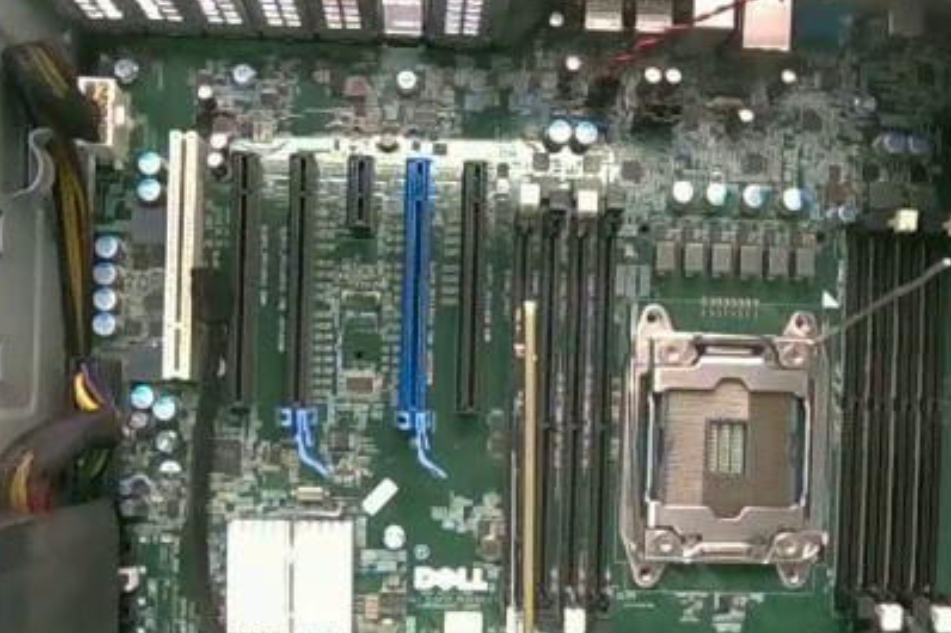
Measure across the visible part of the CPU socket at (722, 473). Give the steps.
Physical span ≈ 8.3 cm
Endpoints: (722, 335), (722, 562)
Span in the image = 562 − 335 = 227 px
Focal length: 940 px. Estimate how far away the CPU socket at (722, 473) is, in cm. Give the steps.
Depth = focal length × physical span / span in the image = 940 × 8.3 / 227 = 34.4 cm
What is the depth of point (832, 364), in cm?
34.9
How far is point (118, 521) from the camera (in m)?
0.34
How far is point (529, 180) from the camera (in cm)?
34.2
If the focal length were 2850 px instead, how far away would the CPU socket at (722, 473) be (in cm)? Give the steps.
Depth = focal length × physical span / span in the image = 2850 × 8.3 / 227 = 104.2 cm
